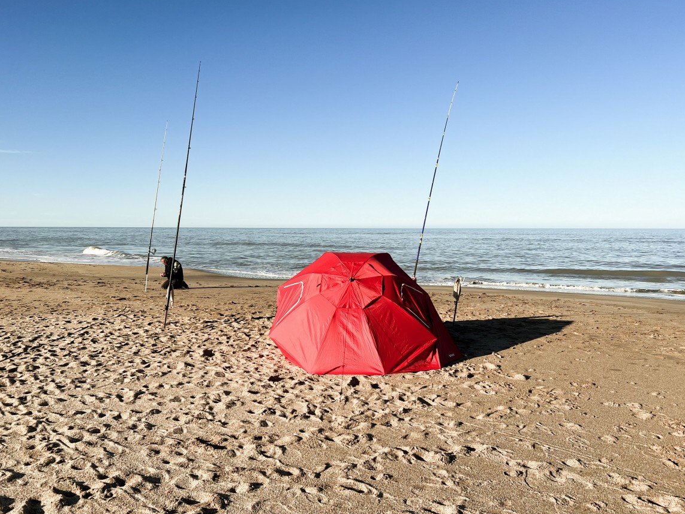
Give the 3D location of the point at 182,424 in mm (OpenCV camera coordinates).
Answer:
(-1896, 1988, 5324)

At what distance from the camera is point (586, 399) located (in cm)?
639

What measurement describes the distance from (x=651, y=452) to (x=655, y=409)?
1.51 m

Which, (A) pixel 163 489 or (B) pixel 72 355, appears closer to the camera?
(A) pixel 163 489

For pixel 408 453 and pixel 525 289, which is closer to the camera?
pixel 408 453

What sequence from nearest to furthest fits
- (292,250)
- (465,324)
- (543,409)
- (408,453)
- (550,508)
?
(550,508) < (408,453) < (543,409) < (465,324) < (292,250)

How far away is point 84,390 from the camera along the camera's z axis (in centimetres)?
625

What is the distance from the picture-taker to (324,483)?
421 centimetres

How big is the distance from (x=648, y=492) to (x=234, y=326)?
27.3 feet

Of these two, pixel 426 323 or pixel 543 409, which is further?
pixel 426 323

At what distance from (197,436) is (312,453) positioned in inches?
53.3

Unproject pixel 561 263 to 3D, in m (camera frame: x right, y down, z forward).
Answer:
(16.26, 0.50, 32.81)

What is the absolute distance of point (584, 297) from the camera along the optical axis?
59.0ft

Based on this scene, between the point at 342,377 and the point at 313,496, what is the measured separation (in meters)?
3.08

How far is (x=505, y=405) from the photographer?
20.1 feet

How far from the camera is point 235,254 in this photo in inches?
1587

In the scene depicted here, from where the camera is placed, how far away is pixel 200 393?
6.32 meters

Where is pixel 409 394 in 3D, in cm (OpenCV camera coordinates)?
(96, 199, 642)

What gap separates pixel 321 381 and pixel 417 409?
5.42ft

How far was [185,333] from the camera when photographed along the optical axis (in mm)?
9641

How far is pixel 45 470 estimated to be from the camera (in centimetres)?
425

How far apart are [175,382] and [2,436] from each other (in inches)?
85.7

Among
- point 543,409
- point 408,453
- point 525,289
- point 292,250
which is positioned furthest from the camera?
point 292,250
